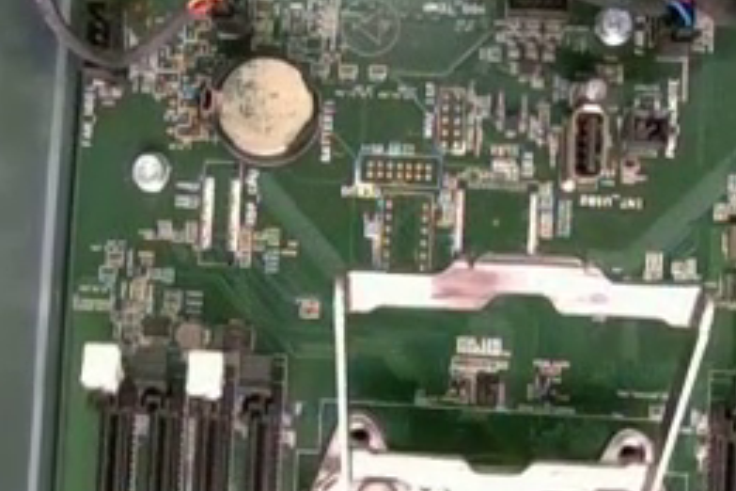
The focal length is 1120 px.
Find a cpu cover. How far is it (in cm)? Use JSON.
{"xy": [525, 289], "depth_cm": 22.6}
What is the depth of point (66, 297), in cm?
23.5
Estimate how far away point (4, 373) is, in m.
0.21
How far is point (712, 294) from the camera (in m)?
0.23
